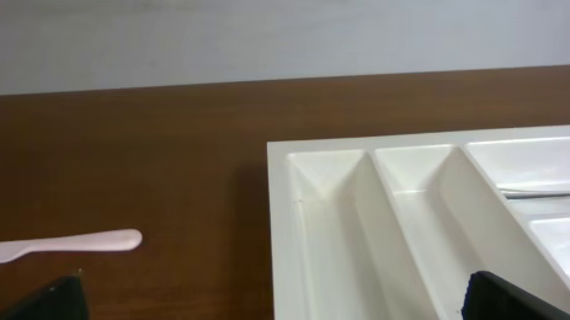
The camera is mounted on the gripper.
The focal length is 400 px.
Report the depth value at the surface at (389, 95).
=> 557 mm
Report the depth value at the surface at (372, 19).
=> 577 mm
Report the depth value at the surface at (65, 310).
=> 87 mm
Report the depth value at the surface at (277, 235).
=> 274 mm
Report the depth value at the surface at (38, 72).
=> 587 mm
